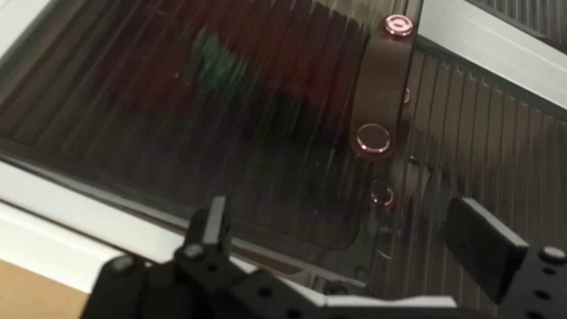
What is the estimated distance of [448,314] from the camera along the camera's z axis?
95 mm

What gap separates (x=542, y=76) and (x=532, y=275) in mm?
285

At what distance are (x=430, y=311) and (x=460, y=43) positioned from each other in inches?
10.99

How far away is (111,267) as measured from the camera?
10.1 cm

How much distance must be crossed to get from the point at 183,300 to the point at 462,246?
0.340ft

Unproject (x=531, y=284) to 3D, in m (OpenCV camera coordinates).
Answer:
(0.060, 0.030, 0.098)

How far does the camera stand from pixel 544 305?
90 mm

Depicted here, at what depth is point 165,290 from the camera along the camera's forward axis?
4.18 inches

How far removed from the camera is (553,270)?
0.368 ft

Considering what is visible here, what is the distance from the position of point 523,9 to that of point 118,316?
1.447 ft

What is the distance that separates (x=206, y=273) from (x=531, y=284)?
81 millimetres

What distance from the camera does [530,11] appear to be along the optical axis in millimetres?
393

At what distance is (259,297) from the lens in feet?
0.29

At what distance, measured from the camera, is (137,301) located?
0.09 m

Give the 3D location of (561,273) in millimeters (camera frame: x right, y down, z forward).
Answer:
(75, 31, 110)

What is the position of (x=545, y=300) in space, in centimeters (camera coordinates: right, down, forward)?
(5.9, 3.2, 9.2)

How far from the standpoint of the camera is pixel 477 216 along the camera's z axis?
14.4 centimetres
